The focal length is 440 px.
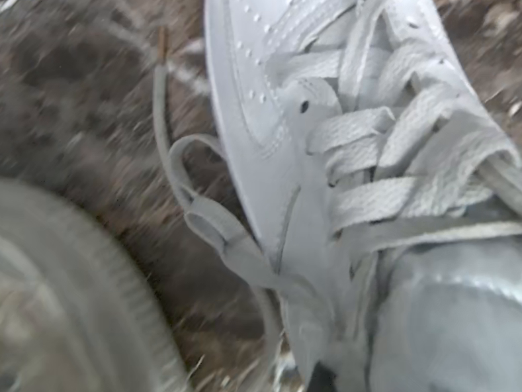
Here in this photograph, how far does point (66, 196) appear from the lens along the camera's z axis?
23.3cm

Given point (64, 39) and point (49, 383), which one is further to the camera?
point (64, 39)

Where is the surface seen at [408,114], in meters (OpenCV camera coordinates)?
(0.037, -0.019, 0.106)

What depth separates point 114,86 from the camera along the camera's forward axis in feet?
0.752

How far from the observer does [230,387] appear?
0.206 m

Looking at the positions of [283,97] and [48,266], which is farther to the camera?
[48,266]

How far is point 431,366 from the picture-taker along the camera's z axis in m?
0.078

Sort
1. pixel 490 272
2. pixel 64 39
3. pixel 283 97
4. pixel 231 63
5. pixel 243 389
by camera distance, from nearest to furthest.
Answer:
pixel 490 272, pixel 283 97, pixel 231 63, pixel 243 389, pixel 64 39

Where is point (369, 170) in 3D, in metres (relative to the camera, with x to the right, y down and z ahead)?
(0.028, -0.006, 0.111)

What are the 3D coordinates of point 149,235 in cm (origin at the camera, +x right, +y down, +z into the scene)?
(-4.7, 1.5, 22.0)

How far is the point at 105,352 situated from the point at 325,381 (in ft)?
0.369

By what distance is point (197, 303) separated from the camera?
0.696ft

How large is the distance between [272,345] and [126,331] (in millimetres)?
57

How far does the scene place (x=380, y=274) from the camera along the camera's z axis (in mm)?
90

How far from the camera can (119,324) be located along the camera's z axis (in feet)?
0.623

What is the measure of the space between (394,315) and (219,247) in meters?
0.127

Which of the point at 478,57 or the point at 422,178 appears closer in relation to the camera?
the point at 422,178

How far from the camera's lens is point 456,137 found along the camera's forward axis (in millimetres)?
94

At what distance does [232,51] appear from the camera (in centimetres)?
17.7

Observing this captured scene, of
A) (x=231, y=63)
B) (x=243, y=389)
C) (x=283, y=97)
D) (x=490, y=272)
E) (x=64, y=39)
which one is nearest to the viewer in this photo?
(x=490, y=272)

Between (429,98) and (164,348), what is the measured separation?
0.147 metres

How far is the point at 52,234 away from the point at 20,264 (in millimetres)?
17

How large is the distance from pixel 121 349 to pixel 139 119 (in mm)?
95
